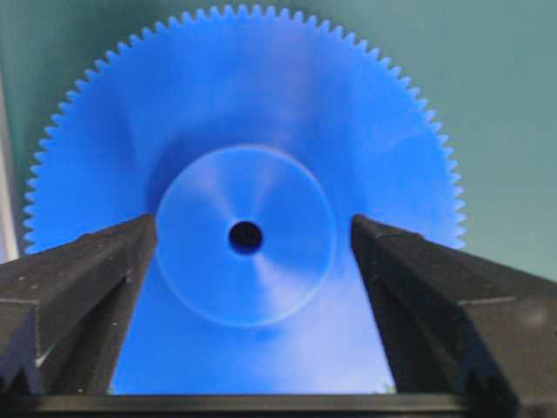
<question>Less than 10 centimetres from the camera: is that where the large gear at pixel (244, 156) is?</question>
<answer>no</answer>
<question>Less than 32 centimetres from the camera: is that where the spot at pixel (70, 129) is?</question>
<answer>yes</answer>
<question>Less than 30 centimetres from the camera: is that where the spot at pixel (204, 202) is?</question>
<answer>yes</answer>
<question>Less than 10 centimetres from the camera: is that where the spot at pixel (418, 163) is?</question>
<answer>no</answer>
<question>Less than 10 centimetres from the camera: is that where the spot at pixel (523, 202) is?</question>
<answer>no</answer>
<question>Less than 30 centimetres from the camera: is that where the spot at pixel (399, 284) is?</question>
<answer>yes</answer>
